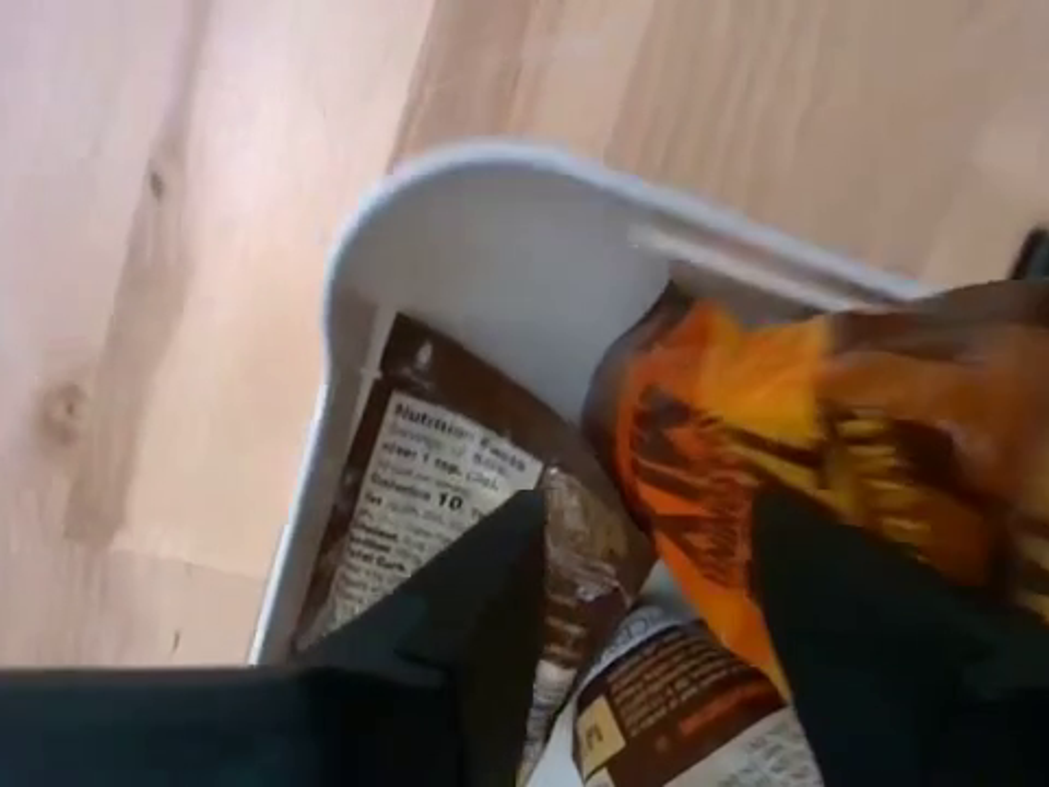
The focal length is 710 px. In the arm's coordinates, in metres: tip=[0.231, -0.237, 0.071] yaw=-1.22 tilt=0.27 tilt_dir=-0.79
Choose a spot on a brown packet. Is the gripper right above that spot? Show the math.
Brown packet: pixel (460, 444)
Going straight down, the gripper lands at: (544, 411)
Gap right in the image ≈ -0.022 m
Gap up in the image ≈ -0.007 m
Image right, in the arm's axes = (cos(yaw), sin(yaw)) = (cos(-1.22), sin(-1.22)) = (0.344, -0.939)
Image up, in the arm's axes = (-sin(yaw), cos(yaw)) = (0.939, 0.344)
Move = gap right × image right + gap up × image up = -0.022 × (0.344, -0.939) + (-0.007) × (0.939, 0.344) = (-0.014, 0.018) m
Goal = tip + move = (0.231, -0.237) + (-0.014, 0.018) = (0.217, -0.219) m
Length of the move = √((-0.014)² + 0.018²) = 0.023 m
Lined up (within 0.02 m)? 0.023 ≥ 0.02, so no
